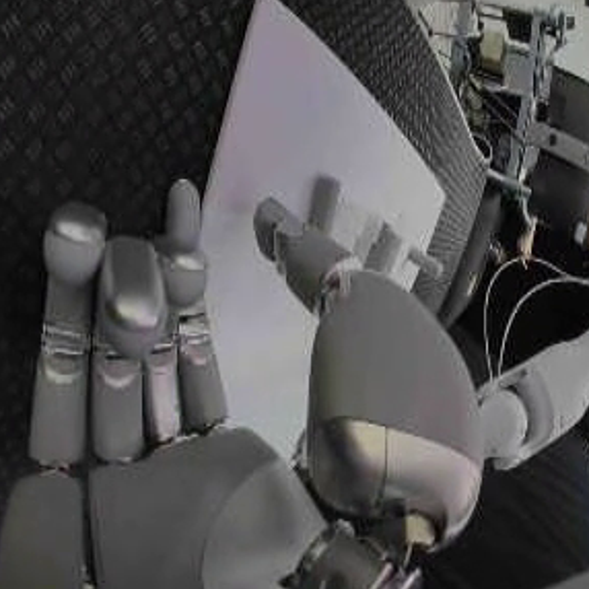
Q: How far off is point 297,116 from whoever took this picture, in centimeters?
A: About 14.9 centimeters
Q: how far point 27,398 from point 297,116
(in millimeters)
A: About 201 millimeters
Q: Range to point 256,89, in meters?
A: About 0.124 meters
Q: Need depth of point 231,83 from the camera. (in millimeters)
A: About 114 millimeters
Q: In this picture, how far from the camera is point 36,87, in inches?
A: About 2.3 inches
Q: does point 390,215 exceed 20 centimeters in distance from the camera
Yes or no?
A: Yes
